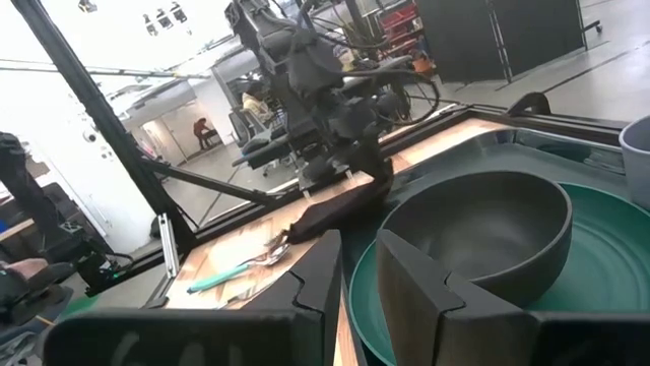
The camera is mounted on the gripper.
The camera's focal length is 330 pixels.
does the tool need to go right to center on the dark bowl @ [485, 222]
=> yes
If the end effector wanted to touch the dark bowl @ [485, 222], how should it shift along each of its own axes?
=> 0.147 m to the right, 0.093 m down, 0.195 m forward
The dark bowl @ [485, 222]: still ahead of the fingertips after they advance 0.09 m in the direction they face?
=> yes
